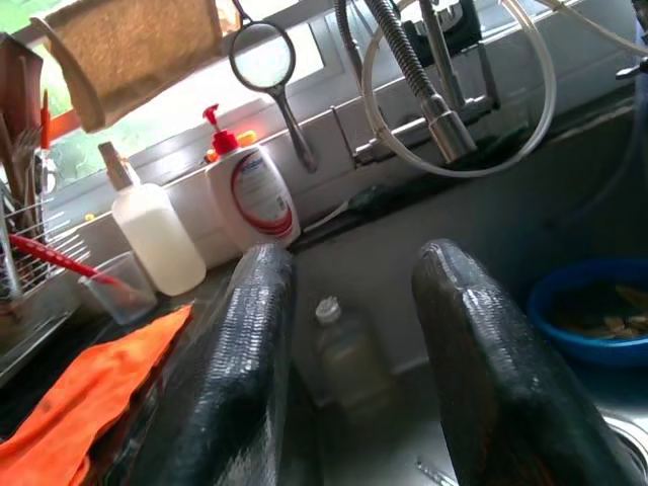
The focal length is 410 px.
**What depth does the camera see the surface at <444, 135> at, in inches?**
The depth is 10.6 inches.

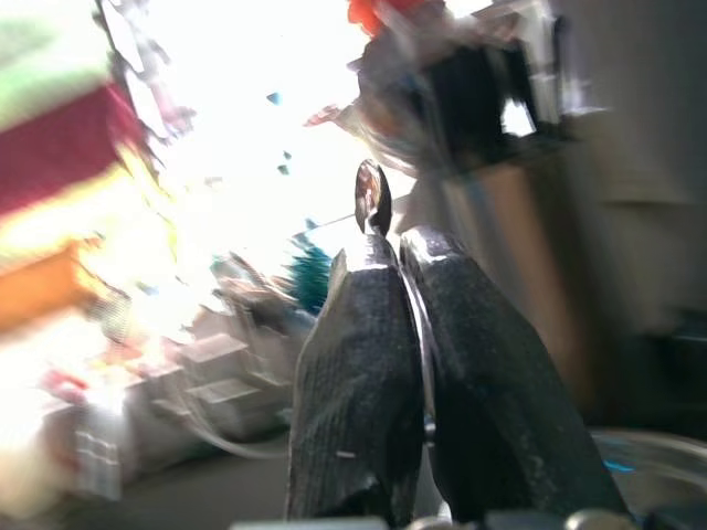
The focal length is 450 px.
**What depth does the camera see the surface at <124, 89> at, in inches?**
The depth is 24.3 inches.

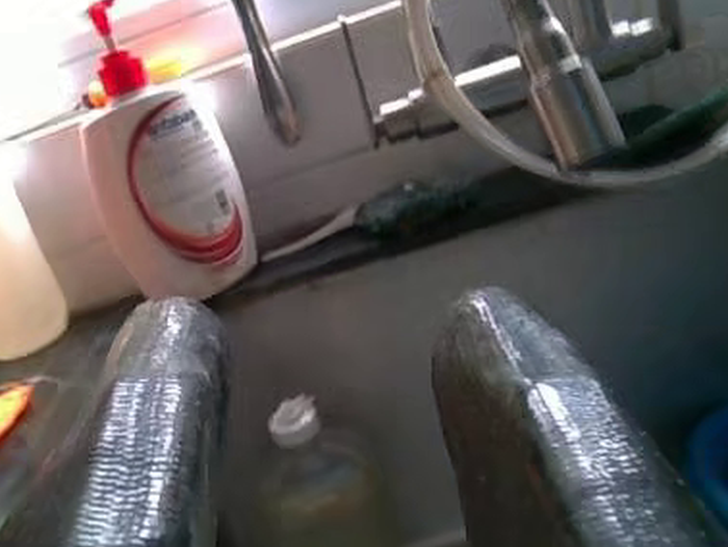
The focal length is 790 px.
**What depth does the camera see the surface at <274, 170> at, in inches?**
The depth is 20.1 inches.

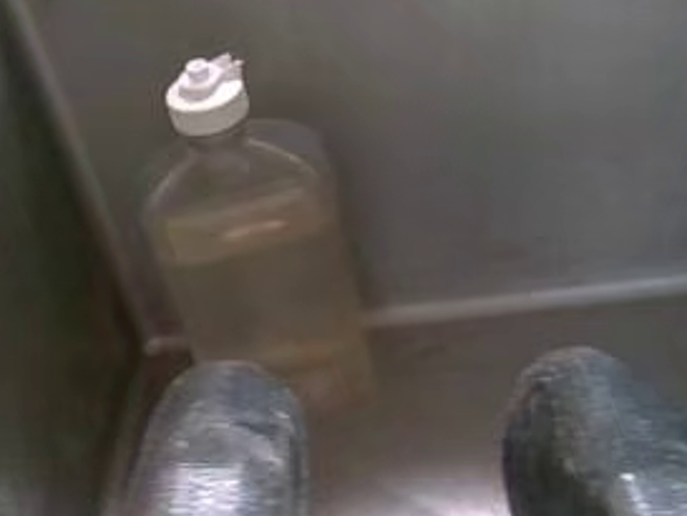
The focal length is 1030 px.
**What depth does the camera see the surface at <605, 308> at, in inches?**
The depth is 17.8 inches.

